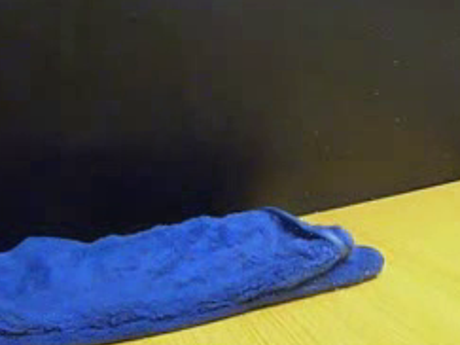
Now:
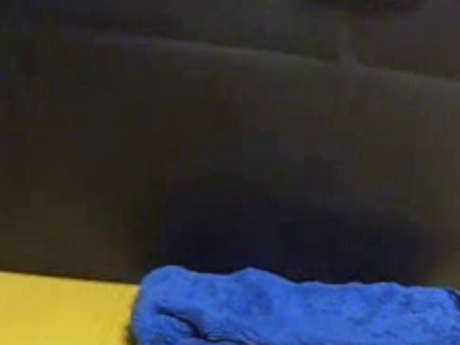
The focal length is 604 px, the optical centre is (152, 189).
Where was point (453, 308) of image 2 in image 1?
[276, 230]
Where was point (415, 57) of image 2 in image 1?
out of view
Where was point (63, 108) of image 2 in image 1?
out of view
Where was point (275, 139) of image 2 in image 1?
out of view
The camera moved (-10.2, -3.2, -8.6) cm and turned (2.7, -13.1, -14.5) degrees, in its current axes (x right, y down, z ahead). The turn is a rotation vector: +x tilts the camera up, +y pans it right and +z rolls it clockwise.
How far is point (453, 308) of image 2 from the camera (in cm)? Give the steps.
Match in image 1: (276, 230)
Lens distortion: too large to triangulate
Estimated depth ≈ 51.7 cm
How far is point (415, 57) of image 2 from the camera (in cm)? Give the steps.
Match in image 1: out of view, so can't triangulate
Estimated depth ≈ 49.4 cm
